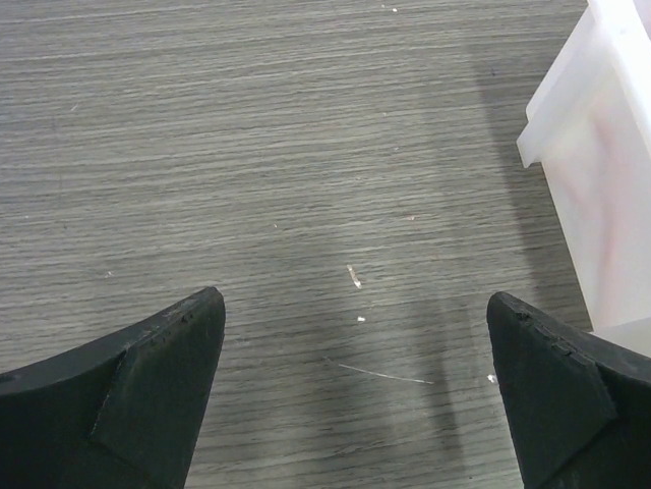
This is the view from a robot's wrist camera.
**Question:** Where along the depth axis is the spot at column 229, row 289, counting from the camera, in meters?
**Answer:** I'd estimate 0.184 m.

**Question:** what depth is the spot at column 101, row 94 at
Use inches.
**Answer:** It's roughly 8.7 in from the lens.

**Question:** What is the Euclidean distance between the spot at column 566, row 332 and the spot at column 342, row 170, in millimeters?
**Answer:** My estimate is 124 mm.

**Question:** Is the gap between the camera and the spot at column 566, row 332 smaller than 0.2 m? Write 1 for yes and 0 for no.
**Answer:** 1

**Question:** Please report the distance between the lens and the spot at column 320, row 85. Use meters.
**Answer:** Roughly 0.215 m from the viewpoint.

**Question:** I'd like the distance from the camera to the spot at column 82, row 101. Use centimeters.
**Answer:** About 21.9 cm from the camera.

